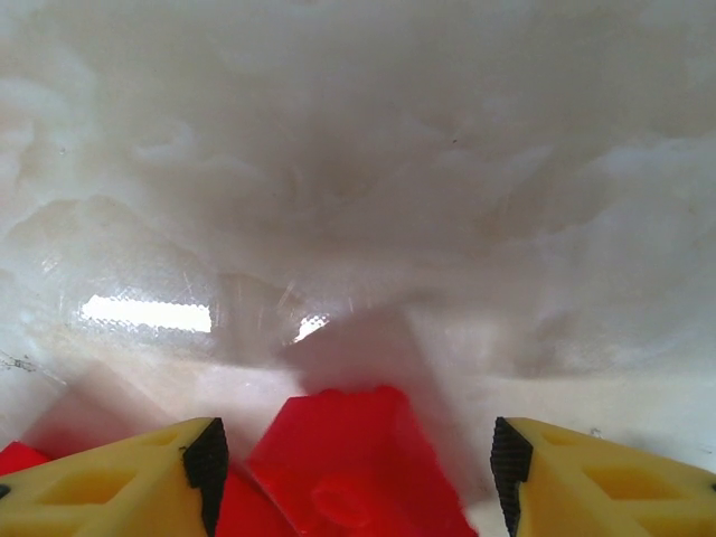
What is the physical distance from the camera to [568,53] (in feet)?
0.254

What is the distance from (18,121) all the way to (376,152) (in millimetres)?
71

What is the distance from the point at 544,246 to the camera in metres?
0.092

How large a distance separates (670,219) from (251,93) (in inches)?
3.43

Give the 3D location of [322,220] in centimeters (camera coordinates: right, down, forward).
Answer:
(-0.7, -1.1, 9.1)

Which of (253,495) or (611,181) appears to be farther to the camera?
(253,495)

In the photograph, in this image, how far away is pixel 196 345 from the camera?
0.105 metres

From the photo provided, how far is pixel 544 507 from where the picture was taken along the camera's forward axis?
0.070 metres

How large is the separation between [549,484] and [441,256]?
4.6cm

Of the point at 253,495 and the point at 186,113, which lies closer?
the point at 186,113

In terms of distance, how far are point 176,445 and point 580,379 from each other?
0.295 ft

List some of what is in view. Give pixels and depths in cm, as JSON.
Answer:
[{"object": "red brick", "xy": [347, 476], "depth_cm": 8.5}]

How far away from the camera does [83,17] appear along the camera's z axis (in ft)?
0.255

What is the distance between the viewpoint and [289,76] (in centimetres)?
8.1

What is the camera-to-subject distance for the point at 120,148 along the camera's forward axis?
0.285 ft

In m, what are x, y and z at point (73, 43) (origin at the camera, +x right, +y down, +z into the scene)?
(-0.052, -0.042, 0.079)

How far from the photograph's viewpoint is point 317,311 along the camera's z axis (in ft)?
0.328
